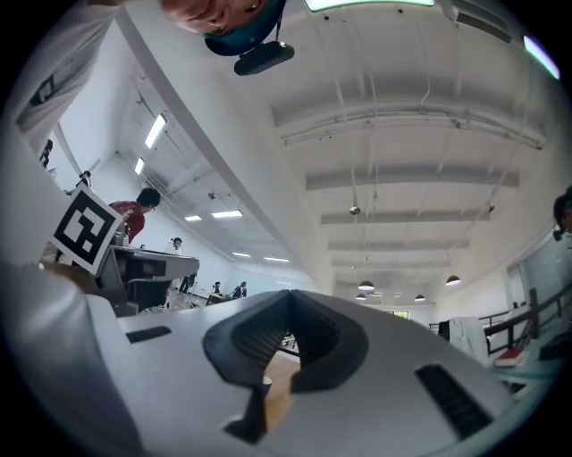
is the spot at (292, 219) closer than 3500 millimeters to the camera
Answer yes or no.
Yes.
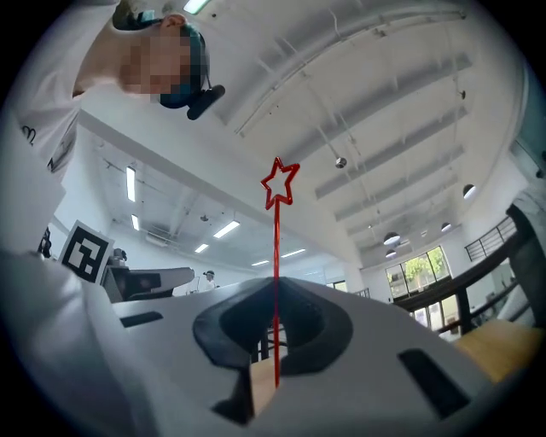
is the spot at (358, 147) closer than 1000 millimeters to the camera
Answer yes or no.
No.
